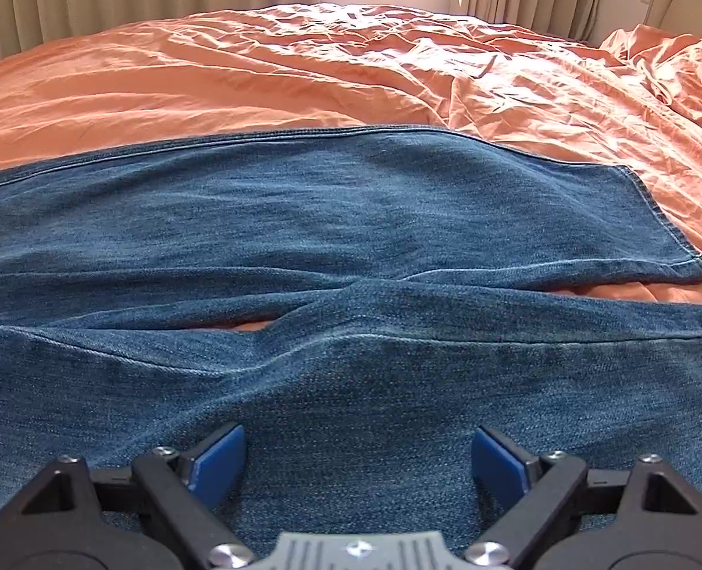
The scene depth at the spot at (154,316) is 0.203 m.
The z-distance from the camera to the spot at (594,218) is 0.290 m.
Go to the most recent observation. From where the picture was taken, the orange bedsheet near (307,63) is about 0.522 m away.
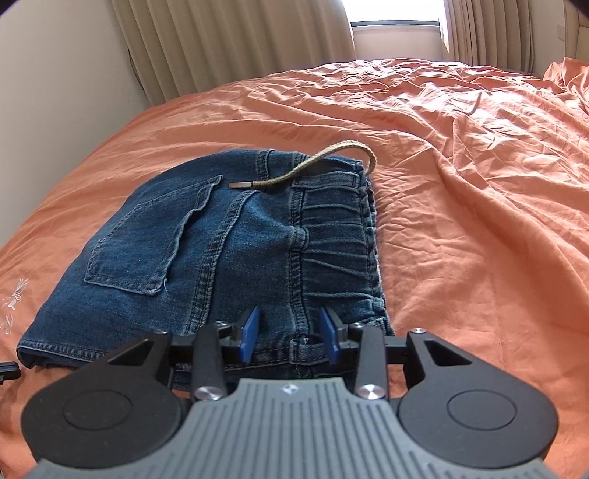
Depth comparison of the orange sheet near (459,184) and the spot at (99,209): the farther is the spot at (99,209).
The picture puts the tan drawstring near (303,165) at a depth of 0.222 m.
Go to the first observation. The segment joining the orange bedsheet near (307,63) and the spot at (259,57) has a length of 0.094 m.
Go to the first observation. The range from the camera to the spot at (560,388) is 0.174 m.
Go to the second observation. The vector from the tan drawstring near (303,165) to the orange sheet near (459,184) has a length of 0.144 m.
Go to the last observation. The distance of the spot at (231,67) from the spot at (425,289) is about 1.717 m.
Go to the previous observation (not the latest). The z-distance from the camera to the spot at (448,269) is 0.240 m.
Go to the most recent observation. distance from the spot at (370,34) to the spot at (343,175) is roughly 1.563 m
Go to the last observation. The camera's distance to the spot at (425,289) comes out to 0.173 m.
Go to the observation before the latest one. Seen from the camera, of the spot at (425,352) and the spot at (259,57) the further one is the spot at (259,57).
